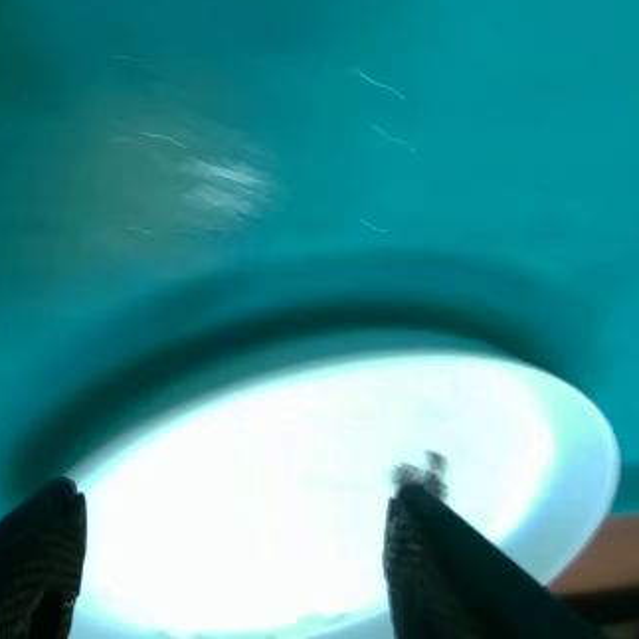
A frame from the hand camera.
I want to know the distance between the gripper fingertips and the tray located at (196,107). Roughly is fine.
Estimated at 7 cm.
please estimate depth for the plate located at (333,481)
Roughly is fine.
20 cm.
Is the pointing axis of your fingers within 5 cm of the plate located at (333,481)?
No
